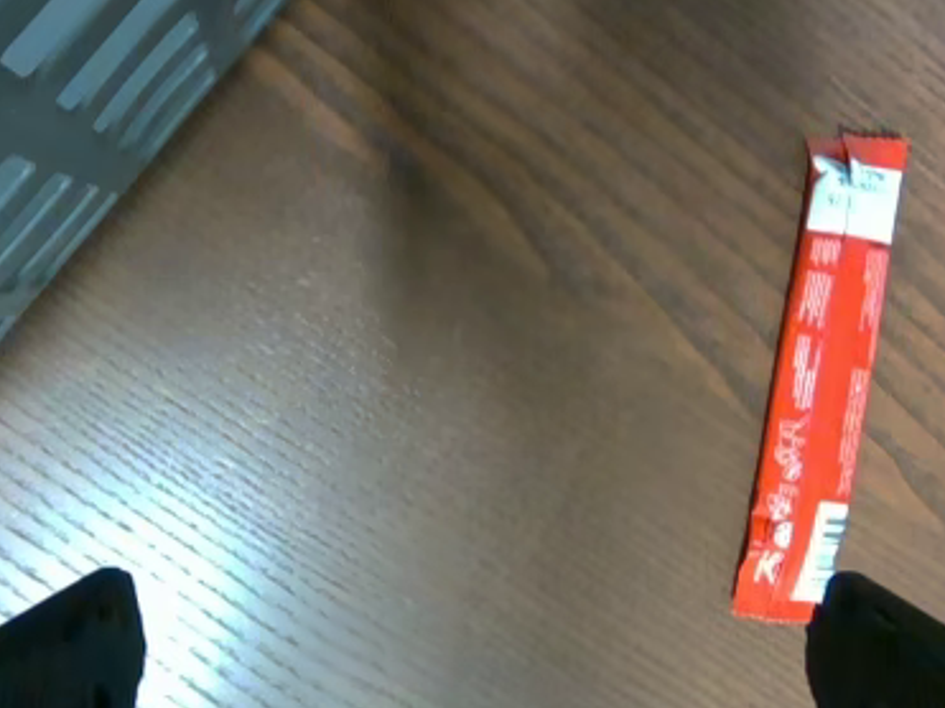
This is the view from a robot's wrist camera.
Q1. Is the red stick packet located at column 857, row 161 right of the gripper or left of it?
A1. Right.

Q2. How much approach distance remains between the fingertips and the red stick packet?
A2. 18.9 cm.

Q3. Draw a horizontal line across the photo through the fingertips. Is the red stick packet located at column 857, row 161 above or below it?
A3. Above.

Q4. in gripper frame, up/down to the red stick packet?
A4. 0.4 cm up.

